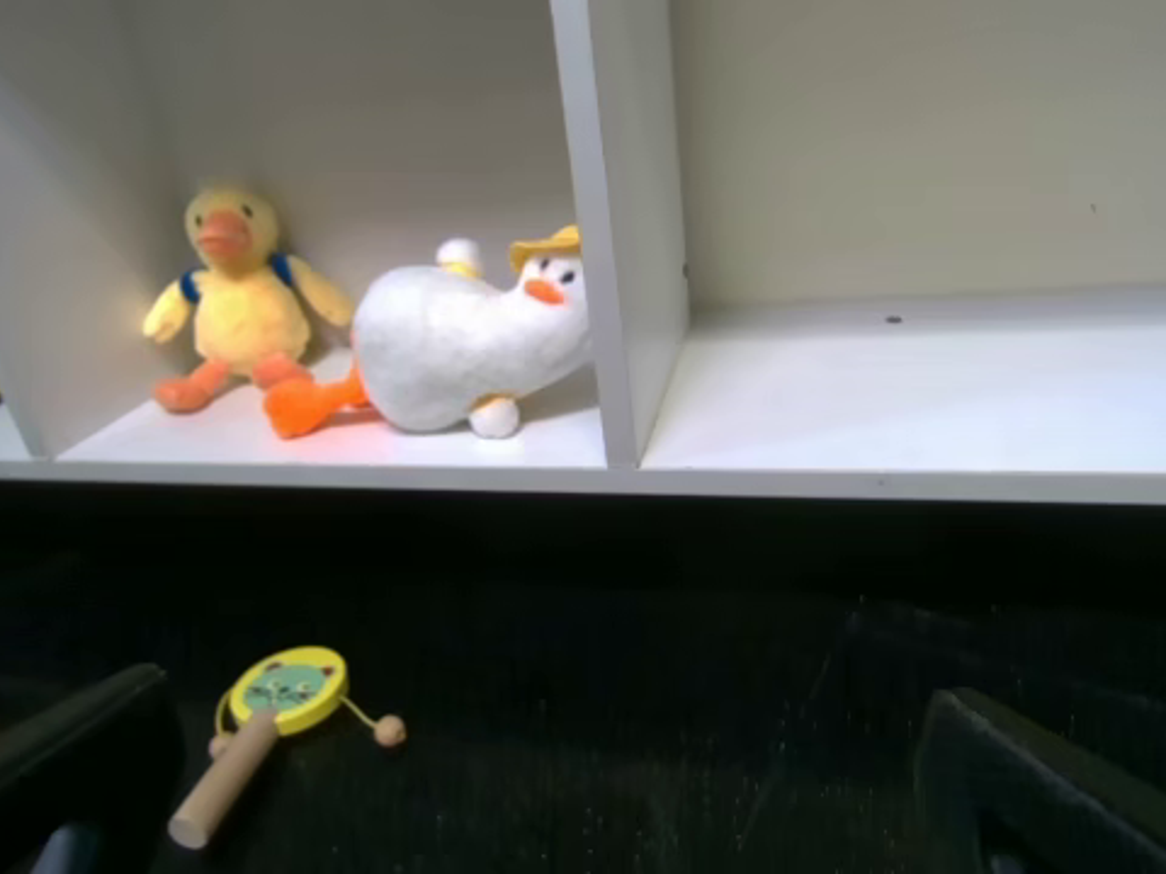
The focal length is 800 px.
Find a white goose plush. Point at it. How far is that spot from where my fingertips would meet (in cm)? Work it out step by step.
Where the fingertips would meet: at (561, 689), depth ≈ 9.9 cm
White goose plush: at (462, 343), depth ≈ 34.7 cm
Ahead = object depth − fingertip depth = 34.7 − 9.9 = 24.8 cm
Right of the fingertips ≈ -4.2 cm
Down from the fingertips ≈ -7.5 cm
Straight-line distance = √(ahead² + right² + down²) = √(24.8² + (-4.2)² + (-7.5)²) = 26.2 cm
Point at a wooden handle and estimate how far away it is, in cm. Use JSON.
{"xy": [200, 816], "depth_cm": 28.7}
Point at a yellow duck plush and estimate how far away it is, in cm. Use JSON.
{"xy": [253, 326], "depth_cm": 45.8}
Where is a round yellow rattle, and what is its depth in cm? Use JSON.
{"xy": [285, 695], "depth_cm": 34.4}
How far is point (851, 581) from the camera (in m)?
0.381
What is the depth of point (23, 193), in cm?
40.1
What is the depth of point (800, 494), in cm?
31.1
